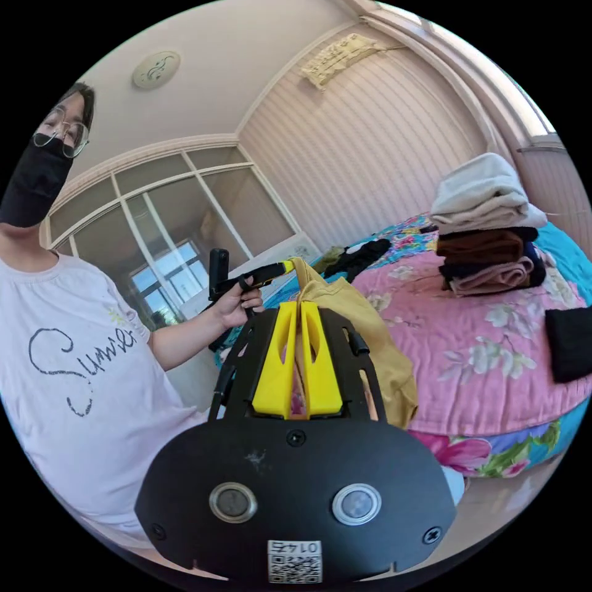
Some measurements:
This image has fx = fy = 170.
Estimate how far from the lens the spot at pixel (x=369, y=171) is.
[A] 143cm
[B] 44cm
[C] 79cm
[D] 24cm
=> [A]
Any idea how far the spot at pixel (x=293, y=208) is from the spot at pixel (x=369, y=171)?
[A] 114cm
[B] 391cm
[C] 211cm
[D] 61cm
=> [A]
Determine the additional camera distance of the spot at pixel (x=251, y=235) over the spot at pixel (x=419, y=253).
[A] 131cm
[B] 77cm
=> [A]
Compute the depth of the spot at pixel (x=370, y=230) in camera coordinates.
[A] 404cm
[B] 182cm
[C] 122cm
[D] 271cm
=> [B]
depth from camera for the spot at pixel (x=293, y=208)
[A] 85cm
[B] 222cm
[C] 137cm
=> [B]
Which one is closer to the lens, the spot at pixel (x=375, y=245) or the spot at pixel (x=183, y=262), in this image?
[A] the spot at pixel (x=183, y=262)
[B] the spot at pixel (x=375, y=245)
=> [B]
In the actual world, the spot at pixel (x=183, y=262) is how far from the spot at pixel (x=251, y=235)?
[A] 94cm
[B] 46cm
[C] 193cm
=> [A]
